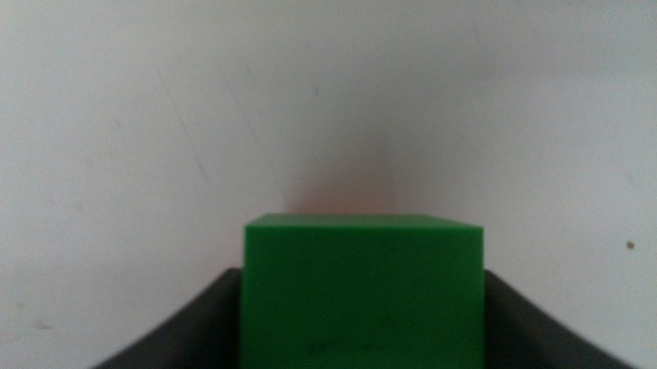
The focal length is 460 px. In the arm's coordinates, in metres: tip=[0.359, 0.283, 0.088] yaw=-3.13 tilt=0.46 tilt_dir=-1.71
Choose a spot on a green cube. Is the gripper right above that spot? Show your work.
Green cube: at (363, 282)
Where the gripper would land: (350, 311)
Offset right in the image ≈ -0.001 m
Offset up in the image ≈ 0.010 m
Image right, in the arm's axes = (cos(yaw), sin(yaw)) = (cos(-3.13), sin(-3.13)) = (-1.000, -0.012)
Image up, in the arm's axes = (-sin(yaw), cos(yaw)) = (0.012, -1.000)
Move = offset right × image right + offset up × image up = -0.001 × (-1.000, -0.012) + 0.010 × (0.012, -1.000) = (0.001, -0.010) m
New position = tip + move = (0.359, 0.283) + (0.001, -0.010) = (0.360, 0.273) m
Distance to move = √(0.001² + (-0.010)²) = 0.010 m
Lined up (within 0.02 m)? 0.010 < 0.02, so yes
